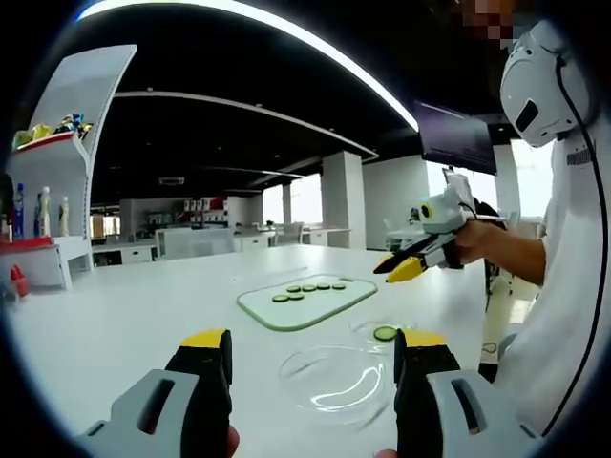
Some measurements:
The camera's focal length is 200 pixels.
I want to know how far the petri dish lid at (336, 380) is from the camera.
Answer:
about 16.7cm
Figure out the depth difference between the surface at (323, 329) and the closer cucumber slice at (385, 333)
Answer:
about 3.8cm
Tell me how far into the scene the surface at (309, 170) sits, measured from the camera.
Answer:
about 577.9cm
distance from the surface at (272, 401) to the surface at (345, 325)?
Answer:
about 17.7cm
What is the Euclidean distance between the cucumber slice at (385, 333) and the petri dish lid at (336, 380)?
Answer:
about 10.9cm
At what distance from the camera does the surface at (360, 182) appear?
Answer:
about 494.8cm
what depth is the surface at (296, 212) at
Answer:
about 607.7cm
